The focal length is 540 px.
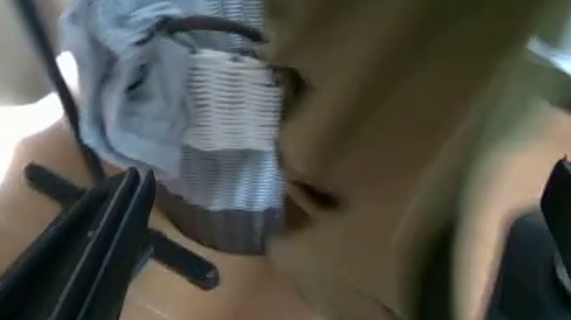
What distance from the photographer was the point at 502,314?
1.167 feet

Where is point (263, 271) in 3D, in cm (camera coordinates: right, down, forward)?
(-3.5, 17.8, 84.5)

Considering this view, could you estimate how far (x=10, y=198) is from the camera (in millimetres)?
828

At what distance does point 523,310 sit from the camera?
35.2 cm

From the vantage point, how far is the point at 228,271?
0.833 m

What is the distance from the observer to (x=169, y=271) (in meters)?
0.818

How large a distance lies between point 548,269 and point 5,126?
0.837 metres

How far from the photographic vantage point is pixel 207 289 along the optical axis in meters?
0.811

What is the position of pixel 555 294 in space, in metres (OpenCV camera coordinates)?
(0.186, 0.092, 0.351)

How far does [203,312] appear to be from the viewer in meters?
0.784

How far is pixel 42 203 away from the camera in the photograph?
0.828m

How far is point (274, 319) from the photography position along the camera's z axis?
2.596ft

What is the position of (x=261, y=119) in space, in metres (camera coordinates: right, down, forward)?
(-0.024, -0.041, 0.566)
